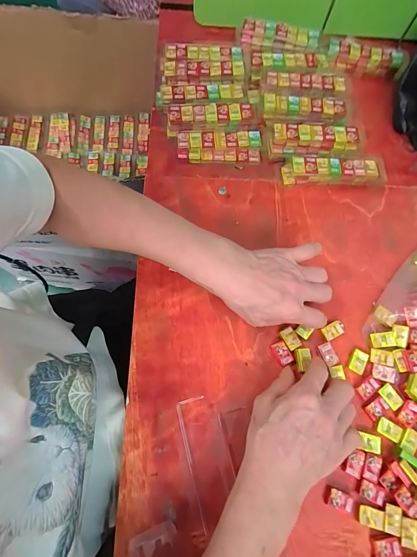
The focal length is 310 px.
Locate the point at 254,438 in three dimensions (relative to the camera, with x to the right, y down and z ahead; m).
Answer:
(0.041, 0.141, 0.271)

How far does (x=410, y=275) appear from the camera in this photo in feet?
1.306

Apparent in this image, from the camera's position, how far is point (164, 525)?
0.962ft

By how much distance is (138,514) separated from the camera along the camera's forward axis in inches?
11.74

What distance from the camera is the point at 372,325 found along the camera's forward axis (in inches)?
14.62

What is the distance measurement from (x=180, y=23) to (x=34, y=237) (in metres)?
0.522

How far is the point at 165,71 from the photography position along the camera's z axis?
0.468 meters

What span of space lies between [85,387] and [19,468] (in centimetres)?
7.7

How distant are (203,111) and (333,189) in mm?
219

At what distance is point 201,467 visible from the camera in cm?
31.5

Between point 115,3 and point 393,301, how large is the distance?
1082mm

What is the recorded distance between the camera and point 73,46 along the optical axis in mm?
661

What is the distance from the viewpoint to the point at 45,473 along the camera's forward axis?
0.812 feet

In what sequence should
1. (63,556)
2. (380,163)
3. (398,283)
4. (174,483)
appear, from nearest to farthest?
(63,556)
(174,483)
(398,283)
(380,163)

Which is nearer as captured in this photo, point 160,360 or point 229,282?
point 229,282

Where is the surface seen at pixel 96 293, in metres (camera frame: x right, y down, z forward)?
(-0.186, 0.025, 0.506)

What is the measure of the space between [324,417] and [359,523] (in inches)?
5.32

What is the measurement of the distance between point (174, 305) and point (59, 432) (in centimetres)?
16.9

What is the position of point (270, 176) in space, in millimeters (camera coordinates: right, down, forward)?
(89, -146, 437)

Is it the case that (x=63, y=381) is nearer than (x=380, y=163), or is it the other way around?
(x=63, y=381)

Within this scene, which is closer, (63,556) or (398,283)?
(63,556)

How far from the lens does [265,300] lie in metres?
0.305

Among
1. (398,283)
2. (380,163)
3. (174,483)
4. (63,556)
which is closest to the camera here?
(63,556)
